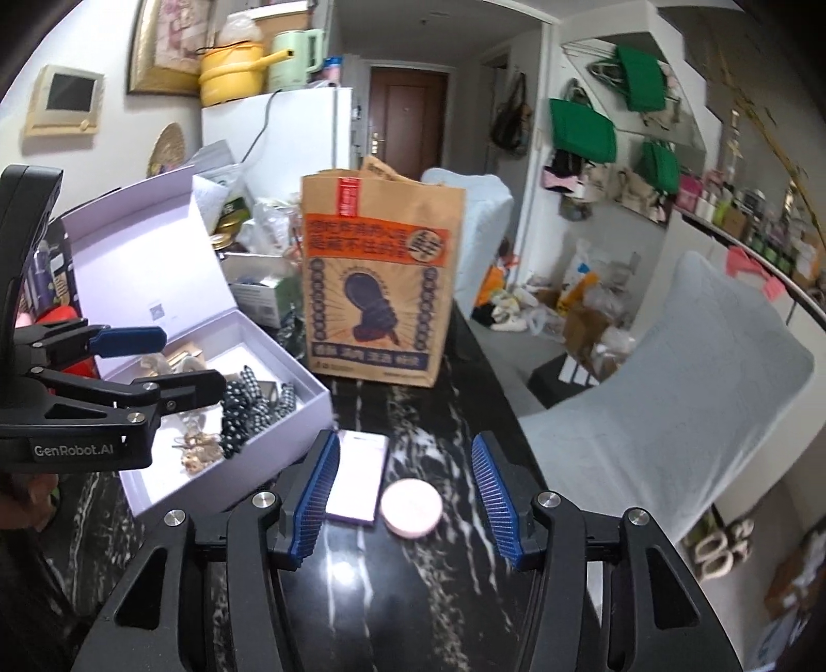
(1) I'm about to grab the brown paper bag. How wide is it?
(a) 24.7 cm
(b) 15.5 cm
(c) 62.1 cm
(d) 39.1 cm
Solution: b
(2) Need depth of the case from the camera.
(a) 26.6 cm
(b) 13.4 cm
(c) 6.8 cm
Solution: a
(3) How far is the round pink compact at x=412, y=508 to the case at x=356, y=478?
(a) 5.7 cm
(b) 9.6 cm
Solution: a
